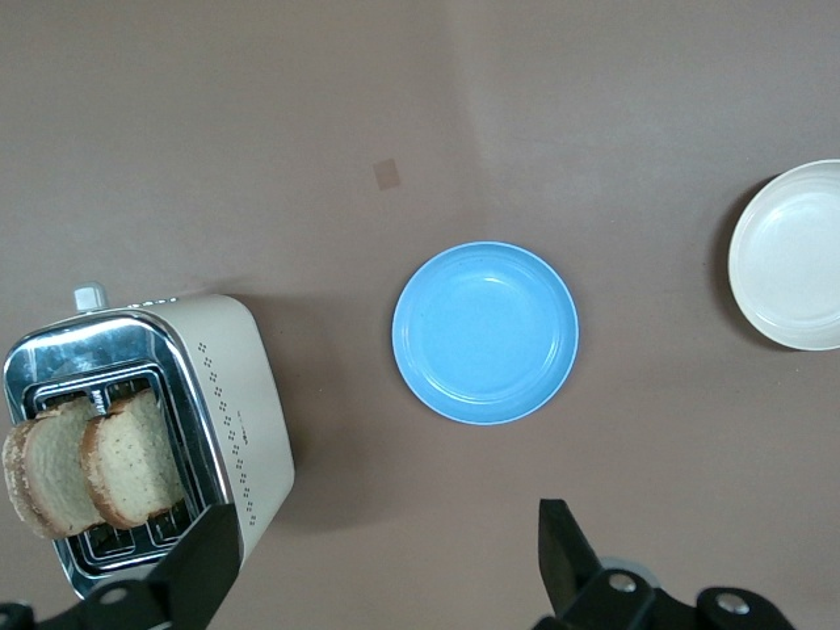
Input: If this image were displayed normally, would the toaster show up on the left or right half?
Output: left
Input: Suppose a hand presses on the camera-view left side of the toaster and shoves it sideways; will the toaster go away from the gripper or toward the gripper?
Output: toward the gripper
